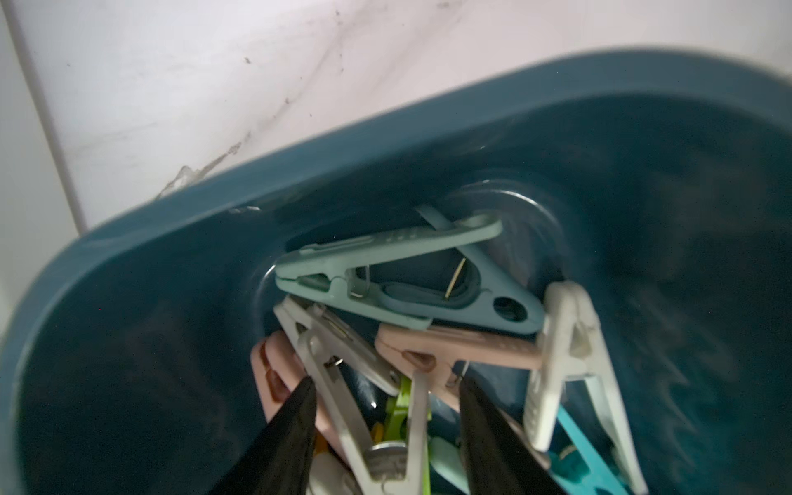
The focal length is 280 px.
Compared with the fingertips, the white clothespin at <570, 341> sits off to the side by 6.2 centimetres right.
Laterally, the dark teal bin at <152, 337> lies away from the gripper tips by 6.1 centimetres left.
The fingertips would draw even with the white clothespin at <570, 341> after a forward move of 0.7 centimetres.
